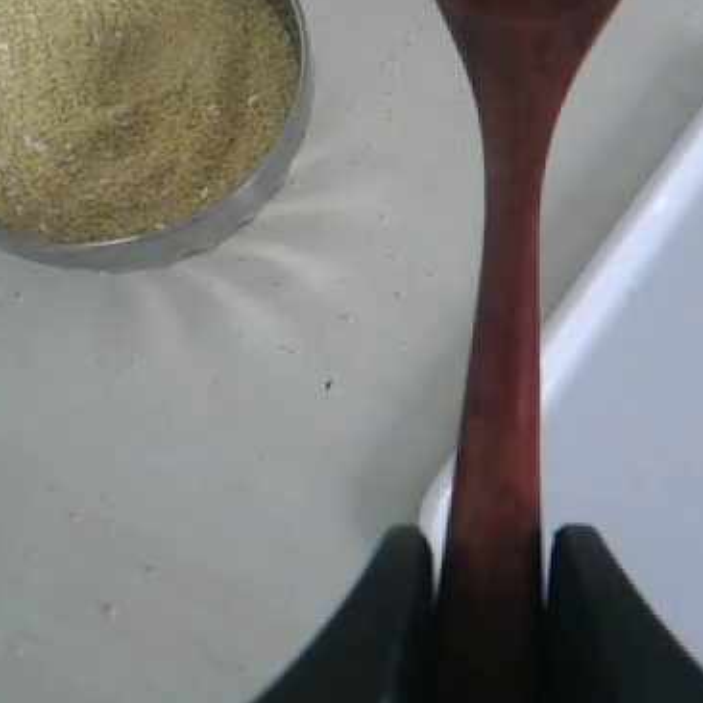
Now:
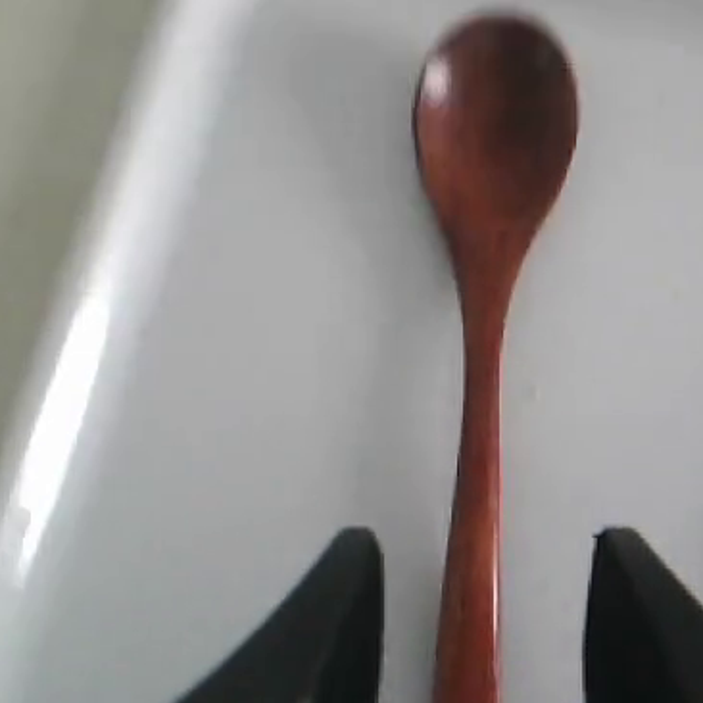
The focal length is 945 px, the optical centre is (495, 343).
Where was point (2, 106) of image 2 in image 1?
[585, 143]
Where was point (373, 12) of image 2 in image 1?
out of view
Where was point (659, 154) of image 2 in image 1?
out of view
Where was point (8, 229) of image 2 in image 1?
[568, 218]
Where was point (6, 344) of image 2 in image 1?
[549, 286]
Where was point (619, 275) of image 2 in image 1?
out of view
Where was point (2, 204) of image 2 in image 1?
[569, 202]
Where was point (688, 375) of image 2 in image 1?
out of view
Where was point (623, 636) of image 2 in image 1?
on the gripper
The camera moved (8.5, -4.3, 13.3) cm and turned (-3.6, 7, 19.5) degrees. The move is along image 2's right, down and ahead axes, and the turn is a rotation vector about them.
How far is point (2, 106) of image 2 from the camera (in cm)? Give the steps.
In image 1: (585, 143)
Lens distortion: small
Without the rotation = (585, 143) rotated by (3.6, -7, -19.5) degrees = (389, 82)
Shift in x = 389 - 2 = 387 px
Pixels from centre = 389 - 495 = -106 px
Depth = (focal length * move right - pixels from centre * move ahead) / shift = (945 * 8.5 - (-106) * 13.3) / 387 = (8032.5 - (-1409.8)) / 387 = 9442.3 / 387 = 24.4 cm
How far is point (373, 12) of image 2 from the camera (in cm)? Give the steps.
In image 1: out of view, so can't triangulate
Depth: about 25.8 cm
